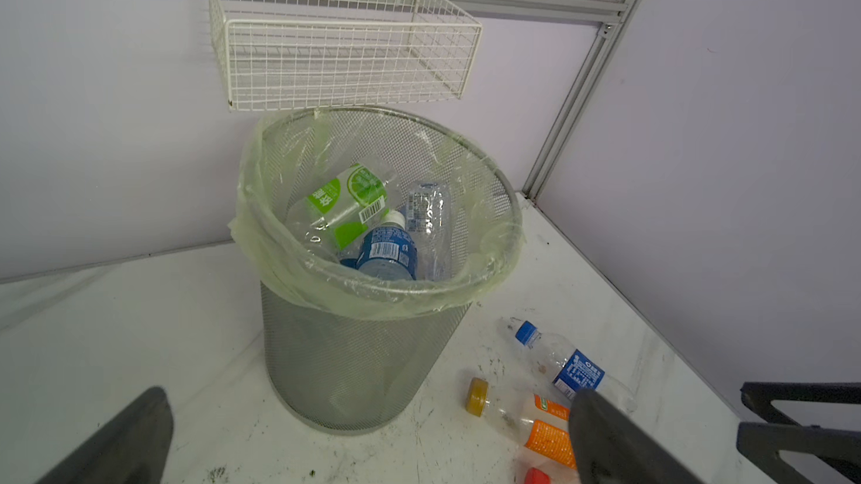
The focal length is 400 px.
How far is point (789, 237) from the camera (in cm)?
56.0
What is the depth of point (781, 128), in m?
0.556
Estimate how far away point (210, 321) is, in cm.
54.0
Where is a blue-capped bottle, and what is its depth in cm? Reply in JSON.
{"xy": [557, 362], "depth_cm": 54.8}
